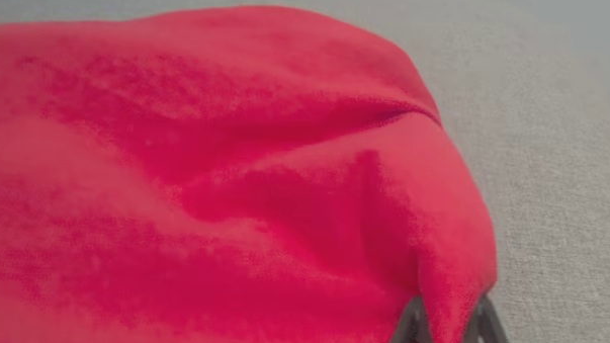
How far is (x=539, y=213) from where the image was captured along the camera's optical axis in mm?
191

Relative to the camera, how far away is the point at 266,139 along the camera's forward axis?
16.0 centimetres

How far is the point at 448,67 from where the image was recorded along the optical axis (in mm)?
269

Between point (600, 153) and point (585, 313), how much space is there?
0.108m

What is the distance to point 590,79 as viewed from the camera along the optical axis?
0.286 meters

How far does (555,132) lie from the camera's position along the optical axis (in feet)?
0.780

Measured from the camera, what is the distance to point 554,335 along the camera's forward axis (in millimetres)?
146

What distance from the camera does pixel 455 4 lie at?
1.102ft

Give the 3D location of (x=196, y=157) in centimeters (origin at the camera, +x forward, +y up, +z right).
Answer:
(16.2, 0.3, -3.1)

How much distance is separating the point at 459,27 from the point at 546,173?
5.18 inches

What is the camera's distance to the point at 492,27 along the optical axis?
318 millimetres

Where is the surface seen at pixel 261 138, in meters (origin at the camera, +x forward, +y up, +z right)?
(0.160, 0.009, -0.012)

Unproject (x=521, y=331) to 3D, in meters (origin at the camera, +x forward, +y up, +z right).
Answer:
(0.146, -0.050, 0.068)

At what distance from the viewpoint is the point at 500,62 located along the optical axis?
28.3 centimetres
